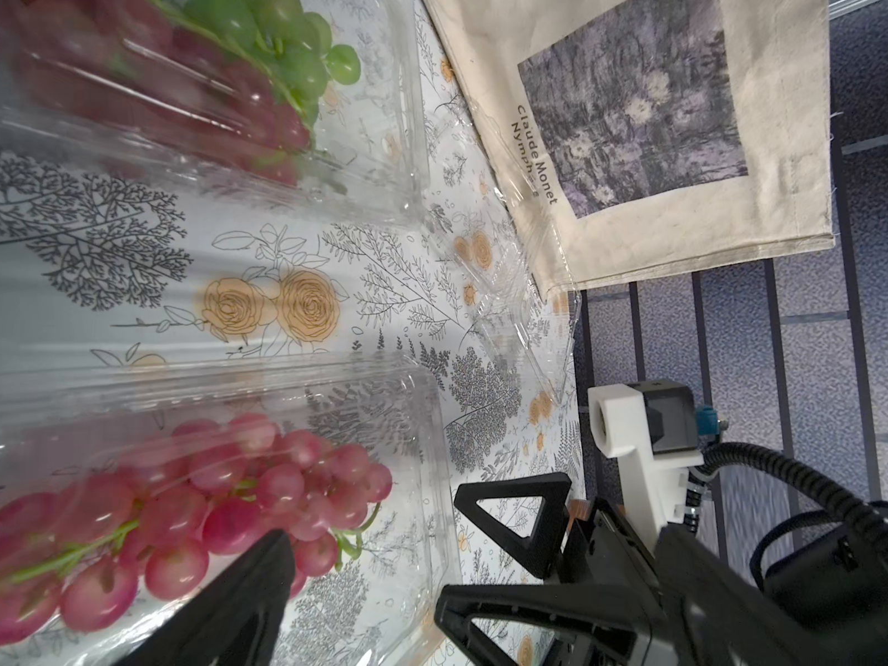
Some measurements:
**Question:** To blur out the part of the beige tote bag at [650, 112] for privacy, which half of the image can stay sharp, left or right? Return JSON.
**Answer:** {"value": "left"}

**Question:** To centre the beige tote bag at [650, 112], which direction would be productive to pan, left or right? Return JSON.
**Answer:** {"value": "right"}

